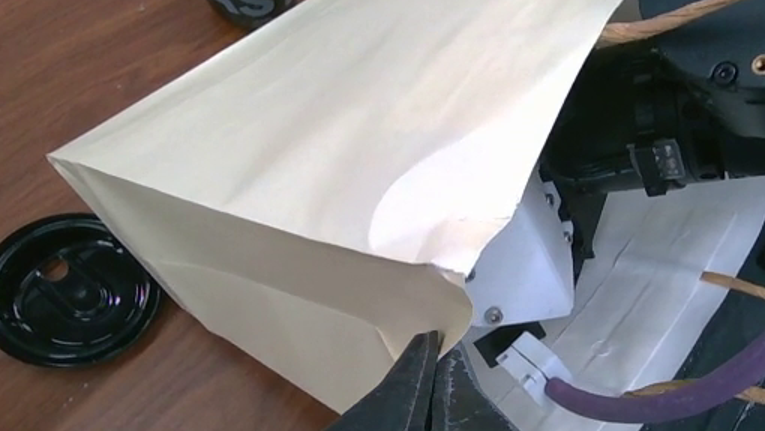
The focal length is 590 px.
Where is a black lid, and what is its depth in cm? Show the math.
Pixel: (69, 299)
Edge pixels: (7, 239), (114, 354)
Span in the image = sqrt((114 - 7)^2 + (354 - 239)^2) = 157 px
Actual span: about 8.7 cm
Distance = focal length * actual span / span in the image = 590 * 8.7 / 157 = 32.7 cm
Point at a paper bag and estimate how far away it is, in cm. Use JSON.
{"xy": [309, 188], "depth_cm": 15.8}
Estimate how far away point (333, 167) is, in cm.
15.9
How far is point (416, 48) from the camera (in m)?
0.178
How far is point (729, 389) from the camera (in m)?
0.134
